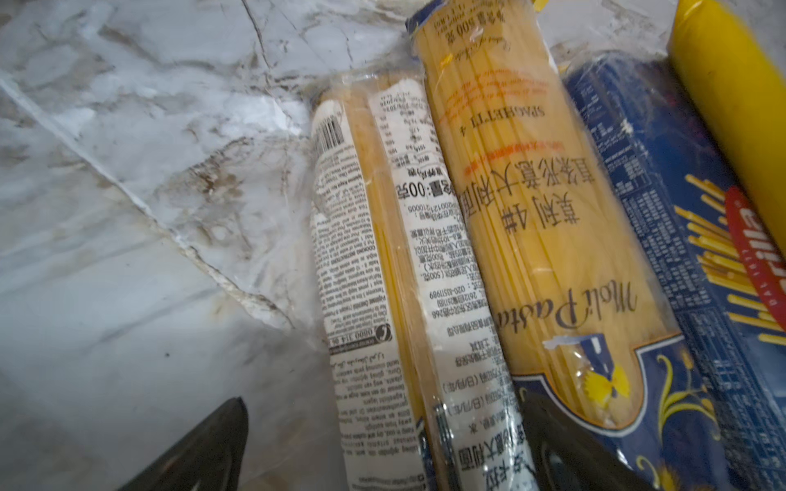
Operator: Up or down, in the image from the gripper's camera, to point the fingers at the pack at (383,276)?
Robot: up
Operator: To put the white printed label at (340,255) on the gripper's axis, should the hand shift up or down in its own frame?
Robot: up
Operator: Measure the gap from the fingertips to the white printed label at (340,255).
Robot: approx. 0.066 m
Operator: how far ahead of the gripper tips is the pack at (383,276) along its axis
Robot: approx. 0.043 m
